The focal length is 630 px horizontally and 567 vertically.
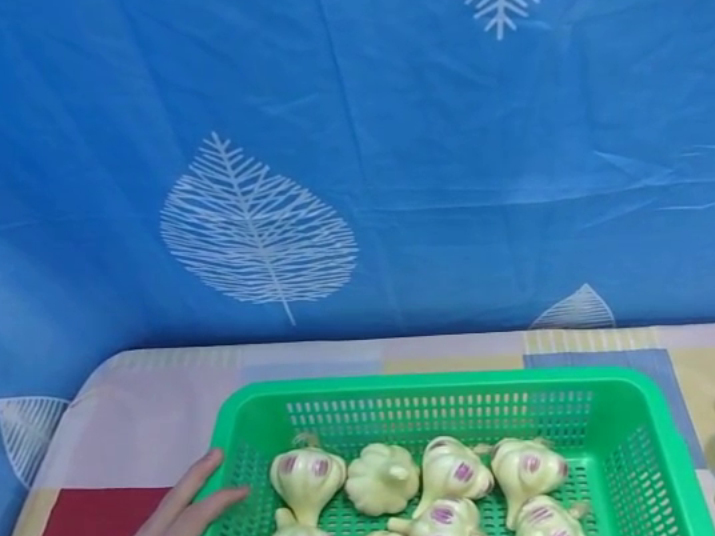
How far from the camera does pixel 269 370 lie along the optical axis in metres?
0.637

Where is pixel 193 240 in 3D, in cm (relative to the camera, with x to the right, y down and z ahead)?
(-14.0, -2.6, 56.2)

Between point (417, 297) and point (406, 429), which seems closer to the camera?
point (406, 429)

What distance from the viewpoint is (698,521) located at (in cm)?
38.3

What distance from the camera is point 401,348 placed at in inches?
24.95

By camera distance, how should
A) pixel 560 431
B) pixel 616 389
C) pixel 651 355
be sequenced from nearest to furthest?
1. pixel 616 389
2. pixel 560 431
3. pixel 651 355

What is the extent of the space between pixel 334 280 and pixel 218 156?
0.597ft

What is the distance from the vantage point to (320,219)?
533 mm

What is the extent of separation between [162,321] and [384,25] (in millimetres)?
427

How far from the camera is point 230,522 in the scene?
1.485 ft

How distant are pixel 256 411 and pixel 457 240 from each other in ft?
0.767

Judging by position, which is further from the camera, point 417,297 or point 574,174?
point 417,297

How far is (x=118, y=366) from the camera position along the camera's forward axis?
0.676m

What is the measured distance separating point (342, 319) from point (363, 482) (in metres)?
0.213

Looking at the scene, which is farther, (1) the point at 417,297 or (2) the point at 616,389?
(1) the point at 417,297

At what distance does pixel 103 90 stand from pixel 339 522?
40.4 cm

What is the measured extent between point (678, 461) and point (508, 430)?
0.158 meters

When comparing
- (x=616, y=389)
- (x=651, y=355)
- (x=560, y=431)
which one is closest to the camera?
(x=616, y=389)

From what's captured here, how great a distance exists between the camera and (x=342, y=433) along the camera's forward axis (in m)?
0.538

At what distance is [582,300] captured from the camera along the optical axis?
0.621 meters

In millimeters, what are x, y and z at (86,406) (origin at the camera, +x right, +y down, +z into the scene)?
(-266, 154, 641)

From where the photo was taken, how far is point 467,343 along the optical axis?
636 mm

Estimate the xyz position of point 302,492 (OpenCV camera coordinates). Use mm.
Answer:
(-44, 201, 497)
